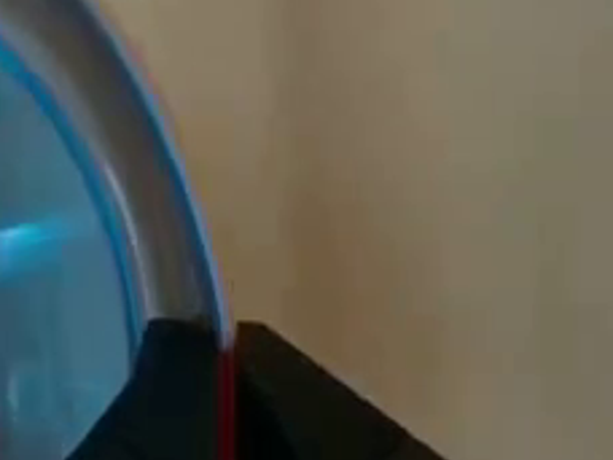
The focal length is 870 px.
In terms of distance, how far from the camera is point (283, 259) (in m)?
0.23

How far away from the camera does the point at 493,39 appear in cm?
23.2

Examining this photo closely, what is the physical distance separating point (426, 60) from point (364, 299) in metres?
0.06

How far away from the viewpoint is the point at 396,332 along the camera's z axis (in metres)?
0.23

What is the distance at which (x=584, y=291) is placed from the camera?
231mm

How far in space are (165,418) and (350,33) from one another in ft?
0.56

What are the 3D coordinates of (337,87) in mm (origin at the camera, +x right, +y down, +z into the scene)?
(7, -37, 233)

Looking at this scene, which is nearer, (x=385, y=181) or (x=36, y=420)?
(x=36, y=420)

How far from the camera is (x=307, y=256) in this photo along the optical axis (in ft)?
0.76

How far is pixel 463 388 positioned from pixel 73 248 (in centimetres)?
13.6

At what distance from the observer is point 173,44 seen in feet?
0.77

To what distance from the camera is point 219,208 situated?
0.766ft

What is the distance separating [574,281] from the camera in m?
0.23

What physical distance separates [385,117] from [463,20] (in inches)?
1.23

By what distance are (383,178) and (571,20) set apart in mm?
61

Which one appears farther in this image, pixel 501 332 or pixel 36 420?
pixel 501 332

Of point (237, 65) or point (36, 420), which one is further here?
point (237, 65)

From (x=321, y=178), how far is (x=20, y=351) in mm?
122

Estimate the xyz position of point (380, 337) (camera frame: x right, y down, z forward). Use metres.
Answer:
(0.018, 0.028, 0.232)

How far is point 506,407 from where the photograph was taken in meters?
0.23

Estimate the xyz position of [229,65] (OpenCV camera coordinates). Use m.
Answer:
(-0.021, -0.044, 0.233)
